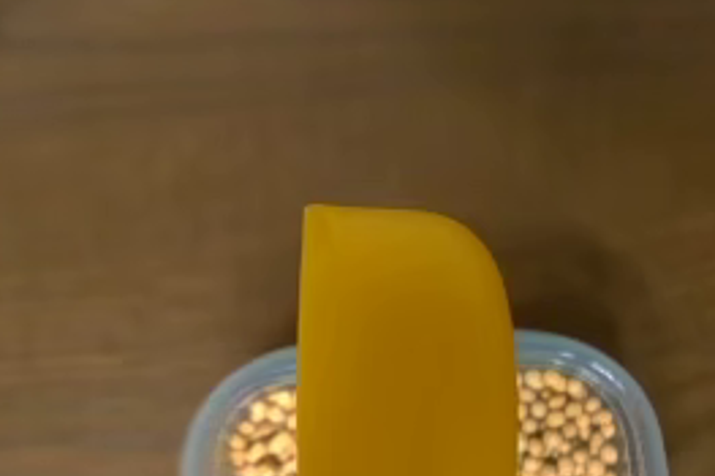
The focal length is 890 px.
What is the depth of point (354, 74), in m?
0.389
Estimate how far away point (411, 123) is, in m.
0.383
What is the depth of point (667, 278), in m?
0.364
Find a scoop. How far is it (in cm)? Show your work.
Pixel: (409, 406)
Opposite edges: (300, 421), (515, 421)
Apparent span = 515 - 300 = 215 px
Actual span ≈ 2.8 cm
Depth = focal length × actual span / apparent span = 890 × 2.8 / 215 = 11.6 cm
